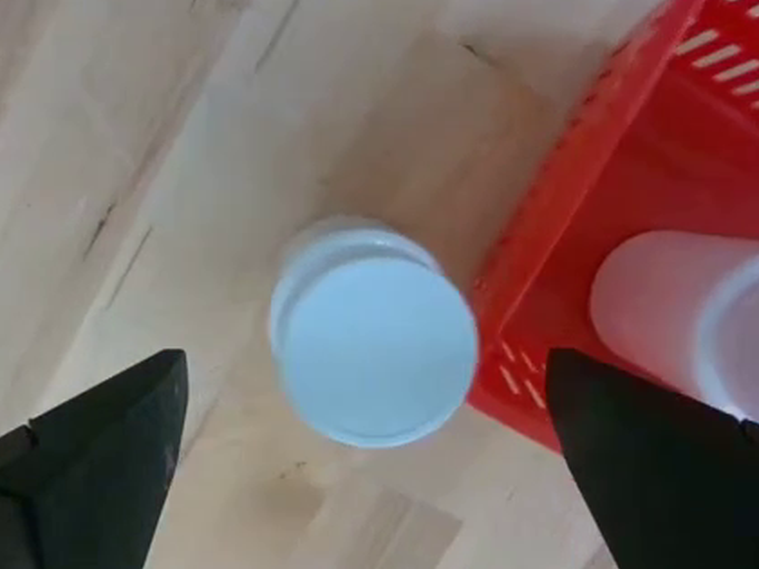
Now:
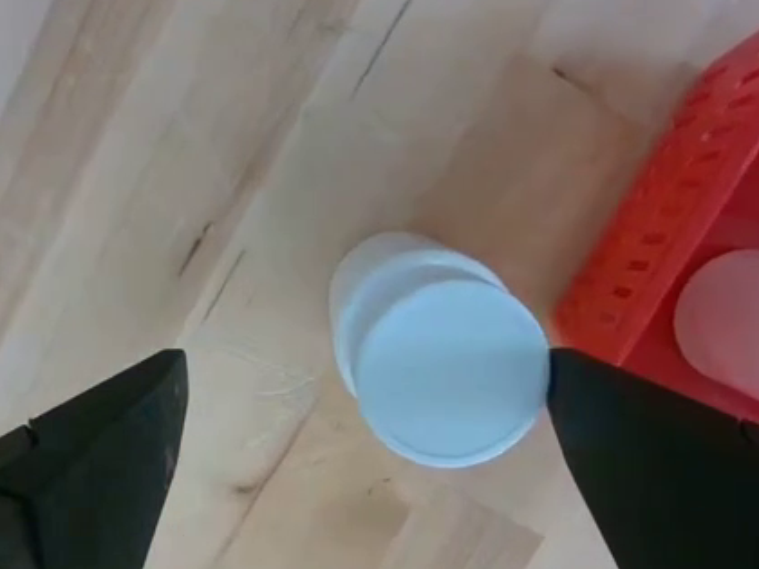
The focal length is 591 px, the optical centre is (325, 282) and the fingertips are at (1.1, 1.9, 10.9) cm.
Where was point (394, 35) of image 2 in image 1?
[297, 11]
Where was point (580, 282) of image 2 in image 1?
[490, 258]
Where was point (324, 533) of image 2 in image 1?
[239, 518]
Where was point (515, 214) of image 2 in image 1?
[426, 191]
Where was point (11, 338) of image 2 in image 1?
out of view
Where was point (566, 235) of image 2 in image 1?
[478, 212]
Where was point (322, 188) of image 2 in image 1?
[227, 168]
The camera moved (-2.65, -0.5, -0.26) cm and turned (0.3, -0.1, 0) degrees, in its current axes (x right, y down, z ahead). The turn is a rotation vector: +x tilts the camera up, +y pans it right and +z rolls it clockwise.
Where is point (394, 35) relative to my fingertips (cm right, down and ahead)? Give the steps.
In image 1: (297, 11)
Lens distortion: small
With the camera's turn undone = (297, 11) rotated by (-0.3, 0.1, 0) degrees = (298, 15)
Parallax in x = 298 − 394 = -96 px
Pixels from centre = 298 − 325 = -27 px
Depth = (focal length × move right − pixels from centre × move ahead) / parallax = (591 × (-2.65) − (-27) × (-0.26)) / (-96) = (-1566.15 − 7.02) / (-96) = -1573.17 / (-96) = 16.4 cm
Right of the camera = (x − centre x) × depth / focal length = (394 − 325) × 16.4 / 591 = 1.9 cm
Down from the camera = (y − centre y) × depth / focal length = (35 − 282) × 16.4 / 591 = -6.9 cm
From the fingertips = (right, down, depth) − fingertips = (1.9, -6.9, 16.4) − (1.1, 1.9, 10.9) = (0.8, -8.8, 5.5) cm
Is that point where the fingertips would close? no
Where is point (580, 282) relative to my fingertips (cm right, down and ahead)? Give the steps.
In image 1: (490, 258)
Lens distortion: small
With the camera's turn undone = (490, 258) rotated by (-0.3, 0.1, 0) degrees = (491, 261)
Parallax in x = 491 − 580 = -89 px
Pixels from centre = 491 − 325 = 166 px
Depth = (focal length × move right − pixels from centre × move ahead) / parallax = (591 × (-2.65) − 166 × (-0.26)) / (-89) = (-1566.15 − (-43.16)) / (-89) = -1522.99 / (-89) = 17.1 cm
Right of the camera = (x − centre x) × depth / focal length = (580 − 325) × 17.1 / 591 = 7.4 cm
Down from the camera = (y − centre y) × depth / focal length = (282 − 282) × 17.1 / 591 = 0.0 cm
From the fingertips = (right, down, depth) − fingertips = (7.4, 0.0, 17.1) − (1.1, 1.9, 10.9) = (6.3, -1.9, 6.2) cm
Is that point where the fingertips would close? no
